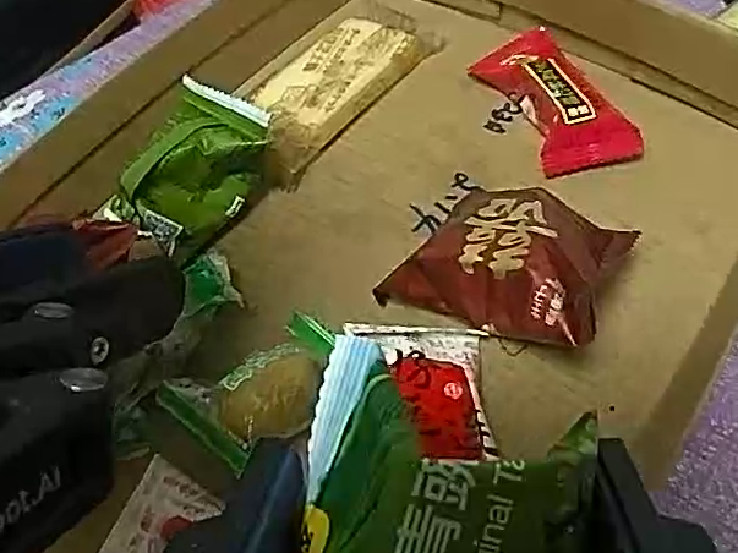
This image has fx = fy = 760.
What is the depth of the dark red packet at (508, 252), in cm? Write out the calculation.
True size ≈ 3.7 cm
Endpoints: (487, 329), (527, 189)
Apparent size = √((527 - 487)² + (329 - 189)²) = 146 px
Distance from the camera = focal length · true size / apparent size = 760 · 3.7 / 146 = 19.3 cm
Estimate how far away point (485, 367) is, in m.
0.201
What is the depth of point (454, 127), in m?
0.256
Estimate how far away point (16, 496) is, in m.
0.079
